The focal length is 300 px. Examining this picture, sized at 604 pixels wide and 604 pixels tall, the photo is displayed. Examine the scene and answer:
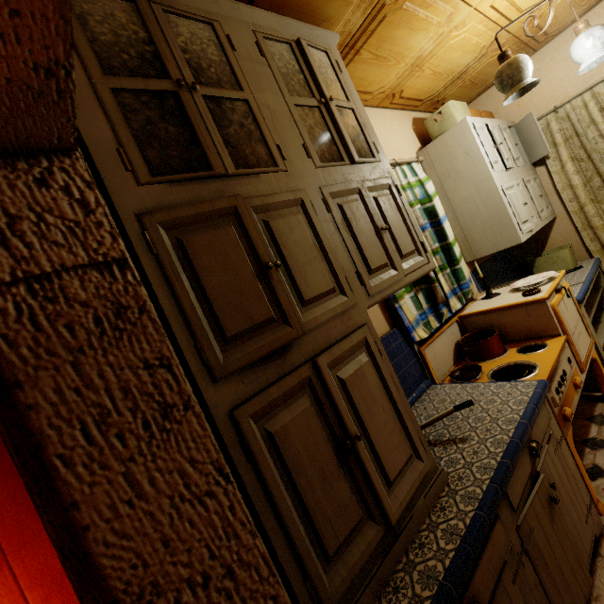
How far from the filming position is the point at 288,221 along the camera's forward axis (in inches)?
41.2

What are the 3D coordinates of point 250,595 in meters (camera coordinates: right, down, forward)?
(-0.09, 0.53, 0.55)

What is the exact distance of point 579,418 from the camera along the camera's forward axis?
227cm

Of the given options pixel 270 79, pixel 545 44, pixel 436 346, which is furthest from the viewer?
pixel 545 44

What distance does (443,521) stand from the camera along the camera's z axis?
101 centimetres

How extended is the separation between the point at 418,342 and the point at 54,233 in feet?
6.70

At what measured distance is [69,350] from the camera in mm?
492

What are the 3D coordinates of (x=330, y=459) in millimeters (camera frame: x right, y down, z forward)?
(86, 470, 904)

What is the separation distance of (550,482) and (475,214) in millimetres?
2076

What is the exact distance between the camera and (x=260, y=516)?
2.50 ft

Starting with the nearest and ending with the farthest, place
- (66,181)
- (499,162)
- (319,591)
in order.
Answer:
(66,181) < (319,591) < (499,162)

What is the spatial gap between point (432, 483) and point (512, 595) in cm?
38

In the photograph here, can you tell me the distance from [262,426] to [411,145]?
2902 millimetres

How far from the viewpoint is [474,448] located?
50.0 inches

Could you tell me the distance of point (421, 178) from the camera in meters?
2.52

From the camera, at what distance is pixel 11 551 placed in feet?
2.78

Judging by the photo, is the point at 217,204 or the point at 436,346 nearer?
the point at 217,204

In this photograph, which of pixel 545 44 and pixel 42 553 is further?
pixel 545 44

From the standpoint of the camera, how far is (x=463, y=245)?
2.79 metres

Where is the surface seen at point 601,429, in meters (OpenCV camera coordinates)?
(2.07, 0.88, 2.09)

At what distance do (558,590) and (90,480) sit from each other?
166 centimetres

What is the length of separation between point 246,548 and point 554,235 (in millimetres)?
4172
